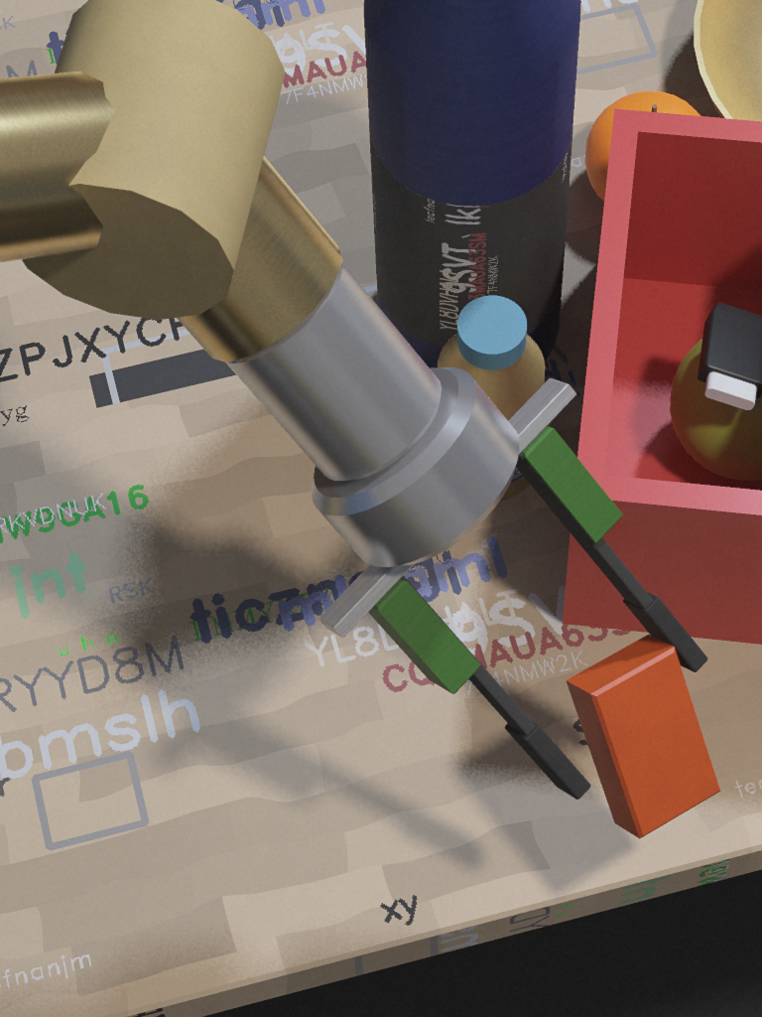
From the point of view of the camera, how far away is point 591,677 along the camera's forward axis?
956 mm

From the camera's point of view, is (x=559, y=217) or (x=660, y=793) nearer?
(x=660, y=793)

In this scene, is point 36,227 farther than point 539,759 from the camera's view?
No

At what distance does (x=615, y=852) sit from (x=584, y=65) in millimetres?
429

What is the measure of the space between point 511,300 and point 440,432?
0.262m

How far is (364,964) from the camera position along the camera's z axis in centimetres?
106.7

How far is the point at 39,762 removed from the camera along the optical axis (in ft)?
3.606

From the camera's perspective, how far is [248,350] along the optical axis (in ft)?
2.762

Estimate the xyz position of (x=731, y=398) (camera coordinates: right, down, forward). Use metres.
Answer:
(0.152, -0.047, 1.071)

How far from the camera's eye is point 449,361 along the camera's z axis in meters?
1.085

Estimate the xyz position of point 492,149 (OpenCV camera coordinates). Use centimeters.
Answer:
(4.6, -14.7, 101.4)

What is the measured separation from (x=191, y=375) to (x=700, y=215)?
254 mm

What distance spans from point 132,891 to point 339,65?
1.495ft

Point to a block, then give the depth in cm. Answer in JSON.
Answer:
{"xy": [643, 735], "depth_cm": 95.8}

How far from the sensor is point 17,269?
122.5cm

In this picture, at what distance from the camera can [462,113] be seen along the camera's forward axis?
99.2cm

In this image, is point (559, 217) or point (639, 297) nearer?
point (559, 217)

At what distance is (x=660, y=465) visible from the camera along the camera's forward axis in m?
1.159
